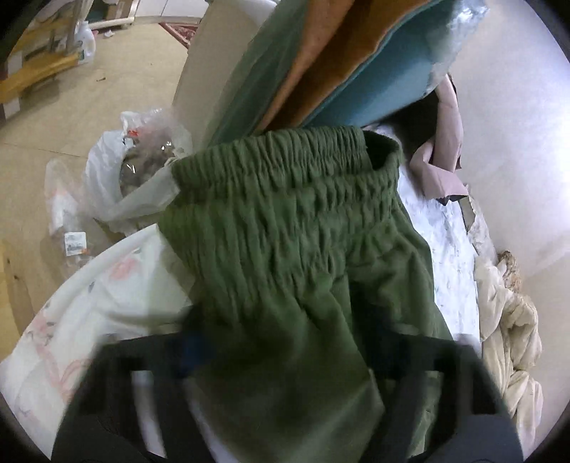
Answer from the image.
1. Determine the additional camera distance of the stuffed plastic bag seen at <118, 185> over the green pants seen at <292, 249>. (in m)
Roughly 0.269 metres
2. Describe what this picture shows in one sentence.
A green garment with a ribbed, gathered band lies on light patterned fabric, with the blurred dark tips of a gripper in front and a plastic bag on the floor beyond.
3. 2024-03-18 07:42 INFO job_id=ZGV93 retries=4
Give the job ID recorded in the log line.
ZGV93
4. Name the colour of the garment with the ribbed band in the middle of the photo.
It is dark olive green.
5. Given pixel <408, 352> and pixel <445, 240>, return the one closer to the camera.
Pixel <408, 352>
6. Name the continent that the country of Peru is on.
Peru is in South America.
